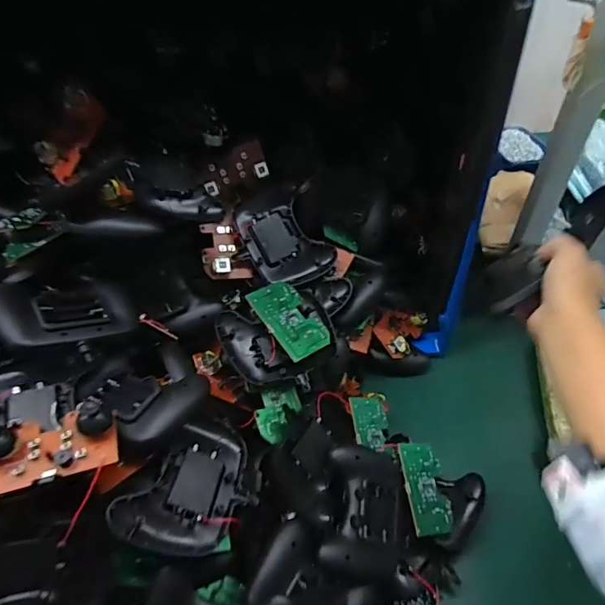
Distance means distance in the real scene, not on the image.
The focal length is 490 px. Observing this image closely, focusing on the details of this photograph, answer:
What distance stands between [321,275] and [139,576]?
0.354 m

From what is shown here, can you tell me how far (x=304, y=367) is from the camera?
509 millimetres

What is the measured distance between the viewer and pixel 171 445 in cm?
42.6

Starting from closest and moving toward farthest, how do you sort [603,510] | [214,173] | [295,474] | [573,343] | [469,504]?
[603,510], [573,343], [295,474], [469,504], [214,173]

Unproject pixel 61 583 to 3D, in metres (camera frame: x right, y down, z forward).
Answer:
(-0.180, 0.212, 0.366)

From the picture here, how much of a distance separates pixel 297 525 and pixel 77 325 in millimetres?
270

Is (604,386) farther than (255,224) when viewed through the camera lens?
No

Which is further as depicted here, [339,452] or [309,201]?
[309,201]

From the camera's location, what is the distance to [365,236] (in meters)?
0.610

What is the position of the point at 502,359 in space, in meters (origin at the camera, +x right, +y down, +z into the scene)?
(0.301, 0.087, 0.715)

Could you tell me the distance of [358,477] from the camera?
0.480 metres

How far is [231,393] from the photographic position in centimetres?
50.7

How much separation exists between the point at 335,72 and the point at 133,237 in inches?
13.34

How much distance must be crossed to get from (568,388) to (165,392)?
328mm

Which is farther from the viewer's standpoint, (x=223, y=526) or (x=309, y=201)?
(x=309, y=201)

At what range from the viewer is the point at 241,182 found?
2.044 feet

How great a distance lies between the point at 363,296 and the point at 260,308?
134 mm

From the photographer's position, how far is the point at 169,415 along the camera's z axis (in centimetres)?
41.6

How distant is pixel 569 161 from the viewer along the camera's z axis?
1.820 feet

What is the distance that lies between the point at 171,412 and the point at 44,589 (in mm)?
156

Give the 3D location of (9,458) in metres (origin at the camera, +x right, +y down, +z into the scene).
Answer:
(-0.218, 0.117, 0.369)

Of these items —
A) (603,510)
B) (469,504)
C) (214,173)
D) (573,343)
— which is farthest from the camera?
(214,173)

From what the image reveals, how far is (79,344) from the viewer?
0.443 m
